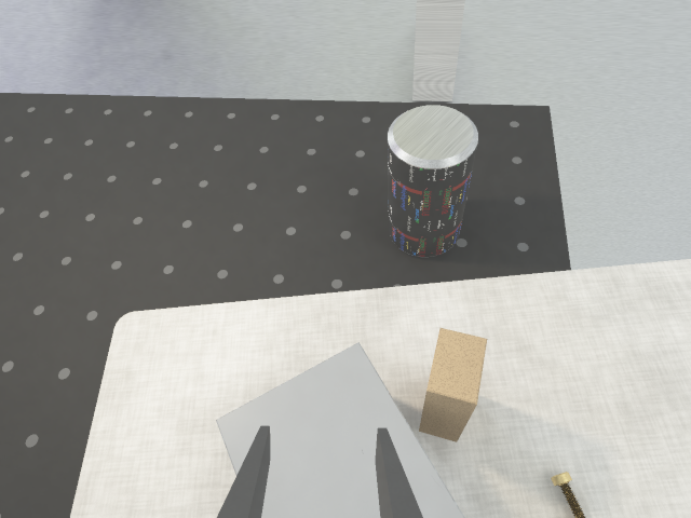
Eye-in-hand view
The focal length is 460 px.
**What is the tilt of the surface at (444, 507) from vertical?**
90 deg

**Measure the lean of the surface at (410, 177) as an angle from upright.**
0 deg

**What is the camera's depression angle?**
57 deg

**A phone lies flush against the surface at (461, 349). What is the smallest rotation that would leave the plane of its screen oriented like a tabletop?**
0 deg

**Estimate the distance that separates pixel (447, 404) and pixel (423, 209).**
15.5 centimetres

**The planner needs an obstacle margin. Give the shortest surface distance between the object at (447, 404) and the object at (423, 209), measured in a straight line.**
11.2 centimetres

